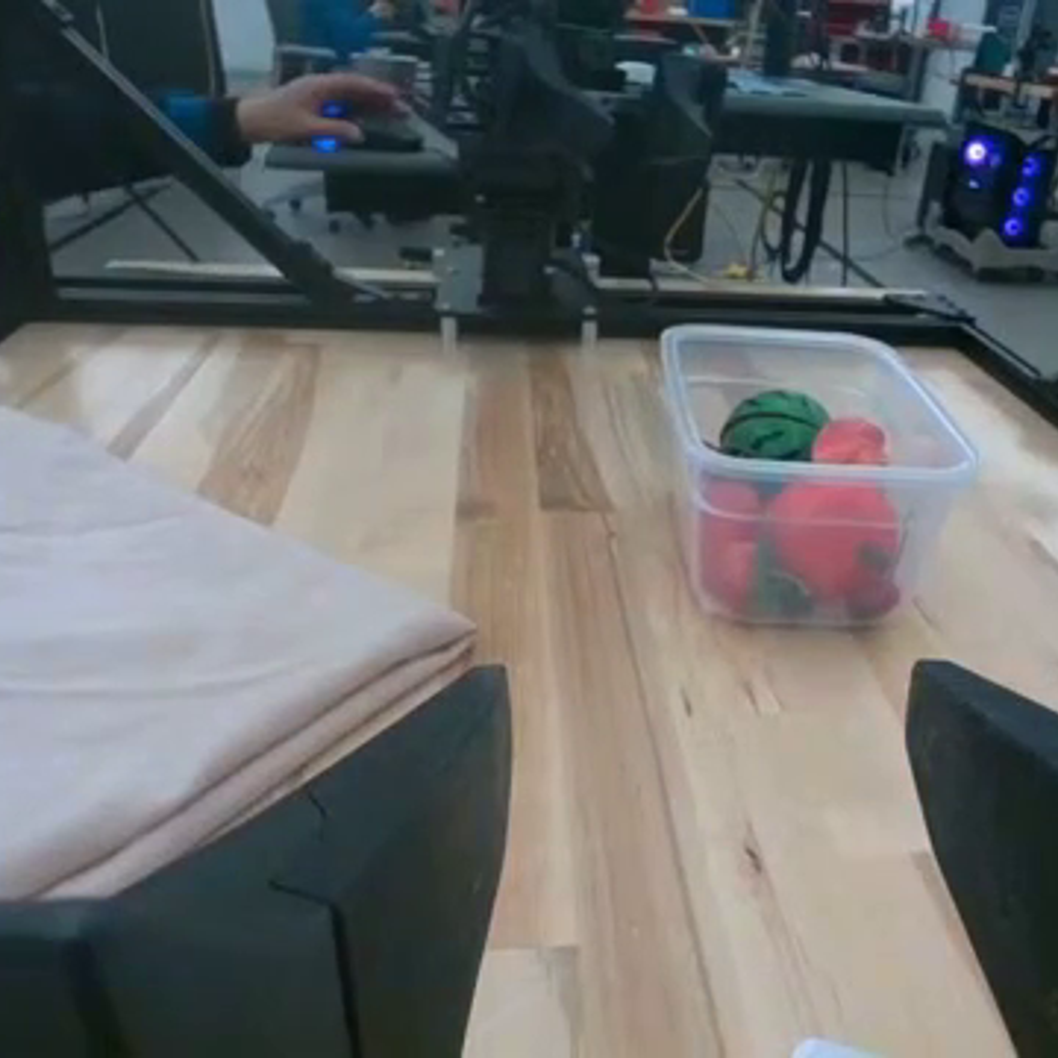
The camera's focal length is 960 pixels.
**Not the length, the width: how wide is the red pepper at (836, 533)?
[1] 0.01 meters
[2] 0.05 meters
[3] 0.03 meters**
[2]

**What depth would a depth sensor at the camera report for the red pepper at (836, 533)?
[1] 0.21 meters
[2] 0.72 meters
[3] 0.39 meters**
[3]

